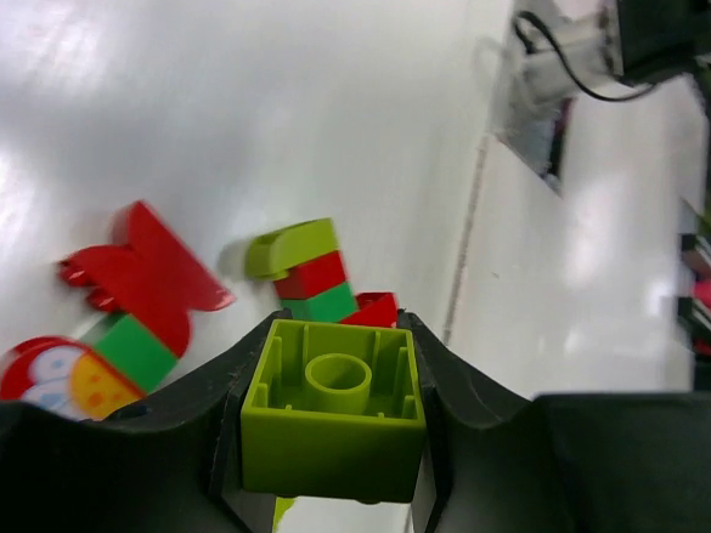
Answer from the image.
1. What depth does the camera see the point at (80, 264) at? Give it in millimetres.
192mm.
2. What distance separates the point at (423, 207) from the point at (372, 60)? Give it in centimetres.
11.4cm.
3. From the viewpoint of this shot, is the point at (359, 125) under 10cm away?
No.
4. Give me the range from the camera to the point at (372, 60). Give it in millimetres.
342mm.
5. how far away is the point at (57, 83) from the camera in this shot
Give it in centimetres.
21.6cm.
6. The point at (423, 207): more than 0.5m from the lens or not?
No.
